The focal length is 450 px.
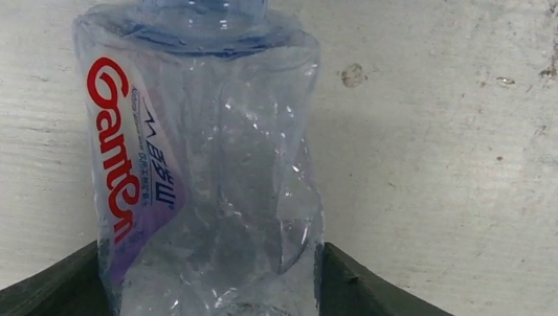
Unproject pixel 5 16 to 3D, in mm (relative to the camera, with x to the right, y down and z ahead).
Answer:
(-73, -38, 116)

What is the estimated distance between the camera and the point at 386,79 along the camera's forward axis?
0.459ft

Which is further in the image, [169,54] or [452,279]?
[452,279]

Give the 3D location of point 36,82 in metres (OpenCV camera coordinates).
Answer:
(-0.069, -0.022, 0.123)

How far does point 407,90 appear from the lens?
0.466 ft

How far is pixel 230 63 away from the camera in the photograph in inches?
4.48

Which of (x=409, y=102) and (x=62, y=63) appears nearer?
(x=62, y=63)

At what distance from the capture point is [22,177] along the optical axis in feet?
0.432

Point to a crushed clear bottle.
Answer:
[209, 203]

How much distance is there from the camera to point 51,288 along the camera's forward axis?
9.1 centimetres

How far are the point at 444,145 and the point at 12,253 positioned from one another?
145 millimetres

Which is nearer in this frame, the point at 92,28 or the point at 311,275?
the point at 92,28

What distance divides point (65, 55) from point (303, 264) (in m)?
0.090

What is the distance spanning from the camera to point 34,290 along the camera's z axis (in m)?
0.090

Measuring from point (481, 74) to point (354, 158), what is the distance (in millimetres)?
44

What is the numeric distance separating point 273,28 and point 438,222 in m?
0.087

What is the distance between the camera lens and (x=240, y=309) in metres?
0.124

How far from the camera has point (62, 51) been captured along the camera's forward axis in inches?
4.79
